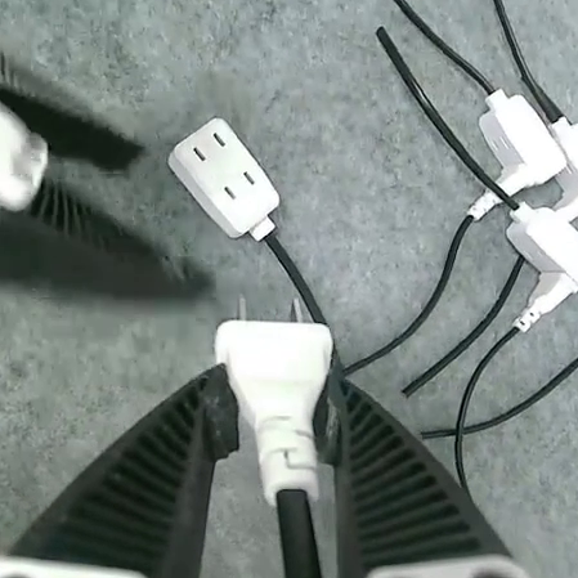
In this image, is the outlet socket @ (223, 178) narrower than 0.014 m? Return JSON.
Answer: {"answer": false}
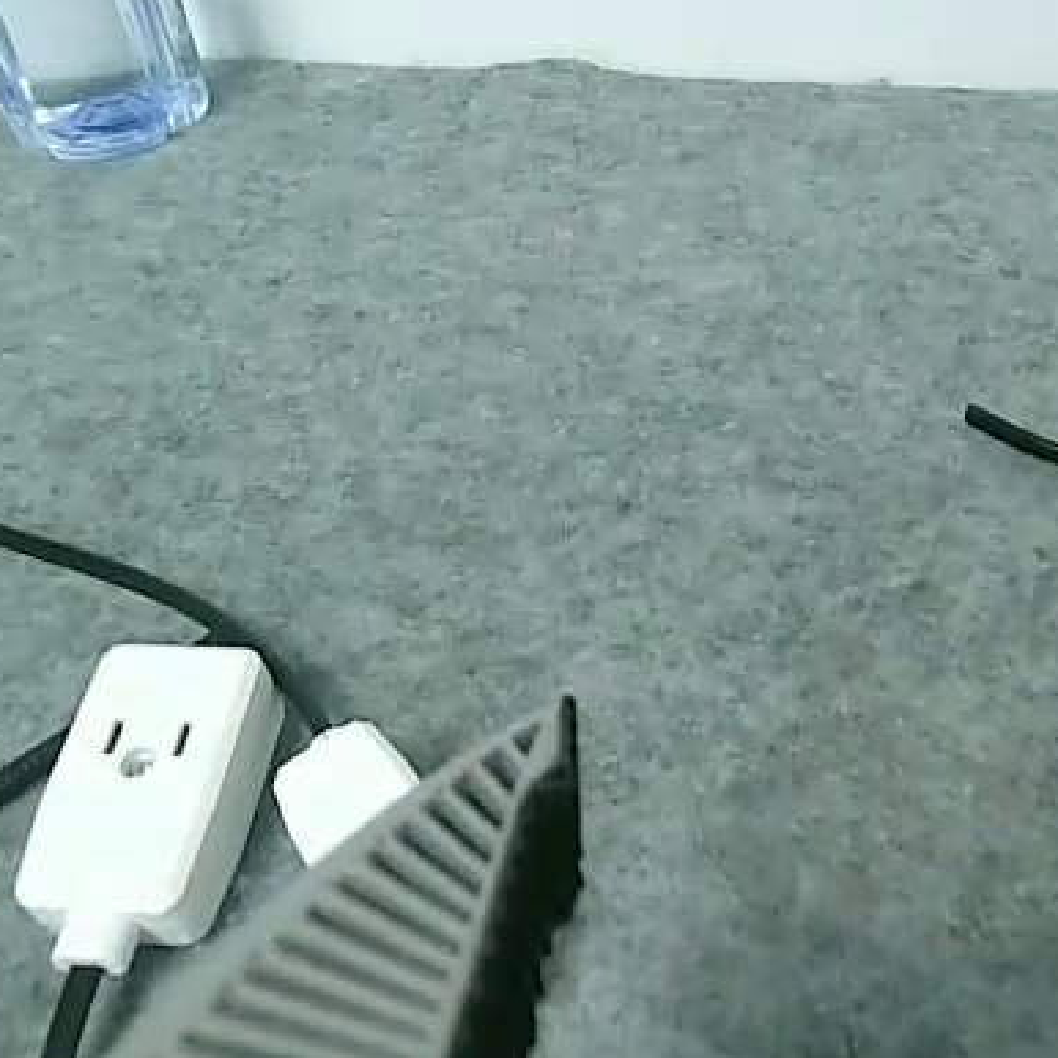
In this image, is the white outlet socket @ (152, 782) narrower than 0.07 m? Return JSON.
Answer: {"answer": true}
